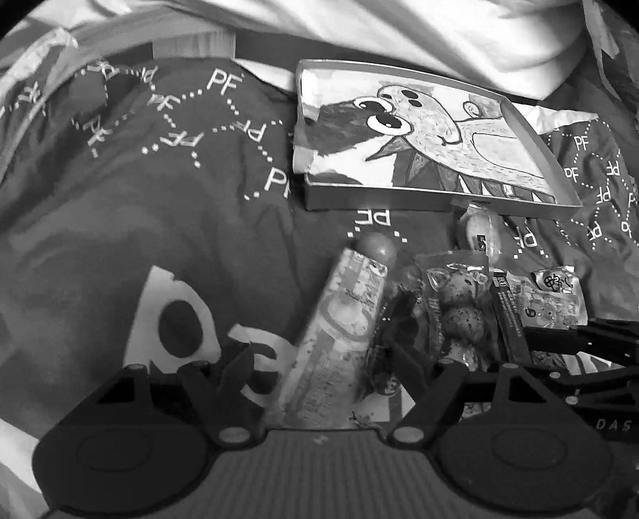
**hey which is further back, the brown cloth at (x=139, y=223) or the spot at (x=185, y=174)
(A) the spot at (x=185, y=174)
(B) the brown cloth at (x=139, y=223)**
(A)

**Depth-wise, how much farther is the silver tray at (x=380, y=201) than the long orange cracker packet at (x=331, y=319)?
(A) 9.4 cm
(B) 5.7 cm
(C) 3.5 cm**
(A)

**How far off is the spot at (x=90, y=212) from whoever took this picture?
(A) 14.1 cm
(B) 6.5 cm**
(A)

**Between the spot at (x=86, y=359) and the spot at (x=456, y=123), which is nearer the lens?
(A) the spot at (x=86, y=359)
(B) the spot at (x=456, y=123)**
(A)

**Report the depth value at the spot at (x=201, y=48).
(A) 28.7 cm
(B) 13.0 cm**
(A)

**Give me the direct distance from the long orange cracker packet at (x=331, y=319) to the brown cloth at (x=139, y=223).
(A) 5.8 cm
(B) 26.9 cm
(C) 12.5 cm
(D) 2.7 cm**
(C)

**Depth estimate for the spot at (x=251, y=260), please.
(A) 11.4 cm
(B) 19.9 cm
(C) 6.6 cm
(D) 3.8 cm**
(B)

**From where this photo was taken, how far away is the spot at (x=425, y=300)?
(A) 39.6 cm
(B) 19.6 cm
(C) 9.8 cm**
(B)

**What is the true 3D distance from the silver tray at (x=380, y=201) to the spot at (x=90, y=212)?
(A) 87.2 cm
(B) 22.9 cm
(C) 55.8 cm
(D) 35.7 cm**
(B)

